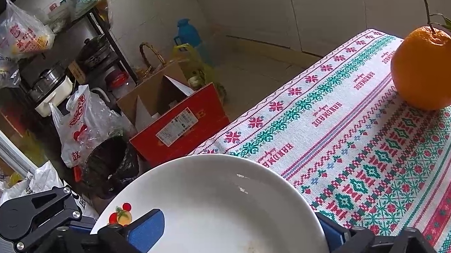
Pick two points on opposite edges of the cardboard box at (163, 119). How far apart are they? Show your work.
Real size ≈ 29.7 cm
Edge pixels: (131, 143), (212, 83)
Size in pixels = √((212 − 131)² + (143 − 83)²) = 101 px
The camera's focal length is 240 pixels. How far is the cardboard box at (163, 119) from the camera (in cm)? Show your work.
Depth = focal length × real size ÷ size in pixels = 240 × 29.7 ÷ 101 = 70.6 cm
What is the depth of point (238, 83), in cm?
129.1
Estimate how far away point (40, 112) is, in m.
0.88
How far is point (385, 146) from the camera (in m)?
0.17
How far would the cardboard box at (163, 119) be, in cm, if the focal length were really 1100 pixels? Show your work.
Depth = focal length × real size ÷ size in pixels = 1100 × 29.7 ÷ 101 = 323.5 cm
